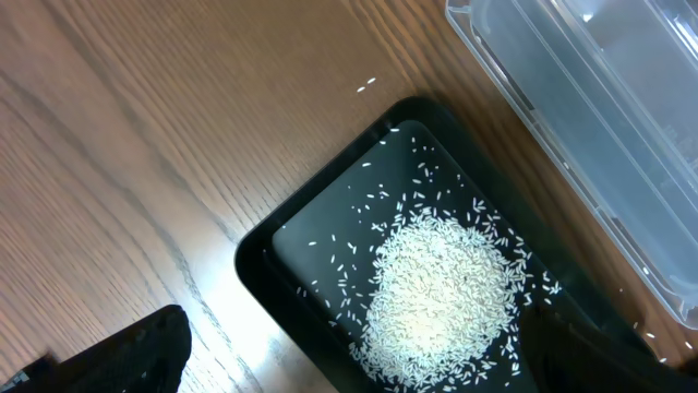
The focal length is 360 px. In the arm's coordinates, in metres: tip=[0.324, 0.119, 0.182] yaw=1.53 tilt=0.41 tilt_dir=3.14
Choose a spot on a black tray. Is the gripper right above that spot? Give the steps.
Black tray: pixel (279, 263)
Spot straight below the gripper: (353, 228)
Error right in the image: about -0.060 m
Error up in the image: about -0.029 m
Image right, in the arm's axes = (cos(yaw), sin(yaw)) = (cos(1.53), sin(1.53)) = (0.041, 0.999)
Image up, in the arm's axes = (-sin(yaw), cos(yaw)) = (-0.999, 0.041)
Move = error right * image right + error up * image up = -0.060 * (0.041, 0.999) + (-0.029) * (-0.999, 0.041) = (0.027, -0.061) m
Target = tip + move = (0.324, 0.119) + (0.027, -0.061) = (0.351, 0.058) m
Distance to move = sqrt(0.027^2 + (-0.061)^2) = 0.067 m
Lined up (within 0.02 m)? 0.067 >= 0.02, so no
